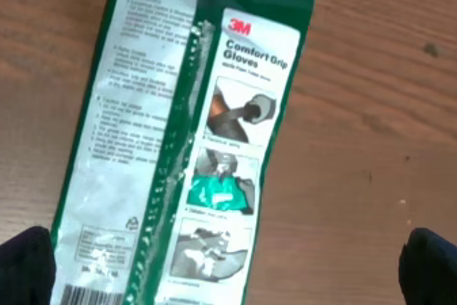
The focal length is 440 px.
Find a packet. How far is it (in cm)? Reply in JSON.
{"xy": [208, 14], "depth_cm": 29.2}
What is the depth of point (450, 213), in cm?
37.1
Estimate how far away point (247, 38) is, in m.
0.299
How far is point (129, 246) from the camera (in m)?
0.276
